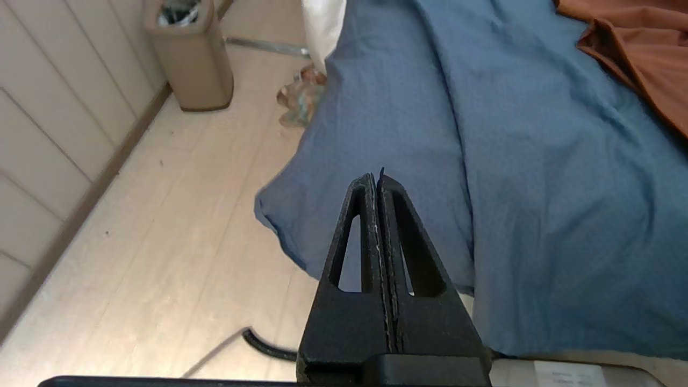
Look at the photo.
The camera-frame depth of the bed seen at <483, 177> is 33 centimeters.
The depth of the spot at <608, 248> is 37 centimeters.
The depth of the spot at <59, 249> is 86 centimeters.
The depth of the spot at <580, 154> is 33 centimeters.
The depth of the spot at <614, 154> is 33 centimeters.
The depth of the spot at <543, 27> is 40 centimeters.
